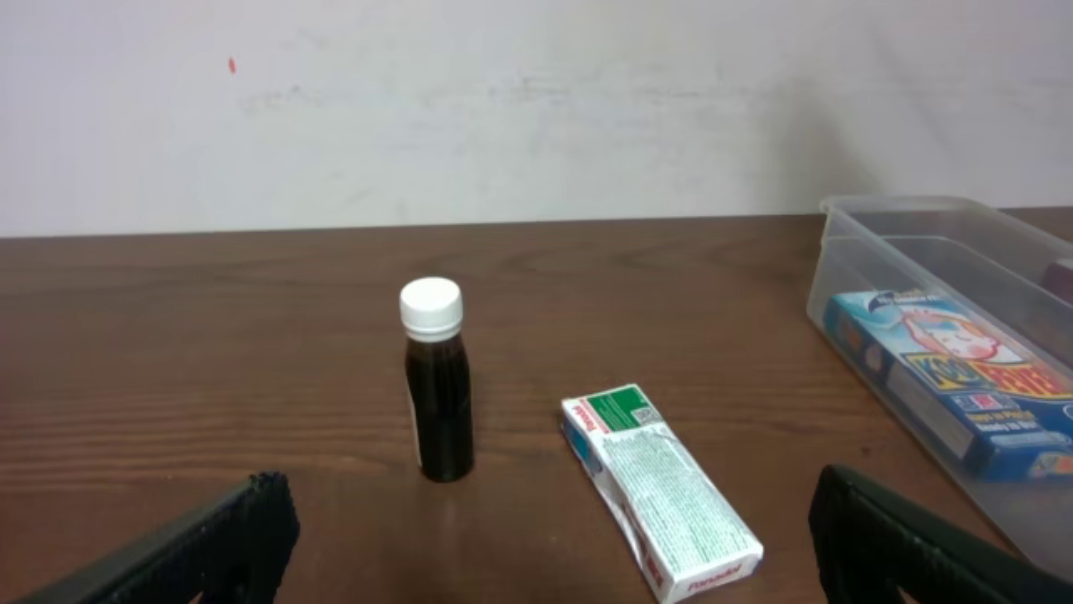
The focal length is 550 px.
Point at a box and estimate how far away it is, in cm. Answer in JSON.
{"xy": [694, 546], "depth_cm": 24.2}
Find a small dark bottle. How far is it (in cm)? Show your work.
Pixel: (430, 299)
Edges: (408, 381), (468, 376)
Apparent span = √((468 - 408)² + (381 - 376)²) = 60 px
True span ≈ 3.0 cm
Distance from the camera = focal length · true span / apparent span = 550 · 3.0 / 60 = 27.5 cm
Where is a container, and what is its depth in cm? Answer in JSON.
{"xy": [1011, 260], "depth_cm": 38.1}
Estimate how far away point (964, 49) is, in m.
0.569
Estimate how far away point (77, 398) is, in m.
0.361
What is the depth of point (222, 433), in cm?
33.6
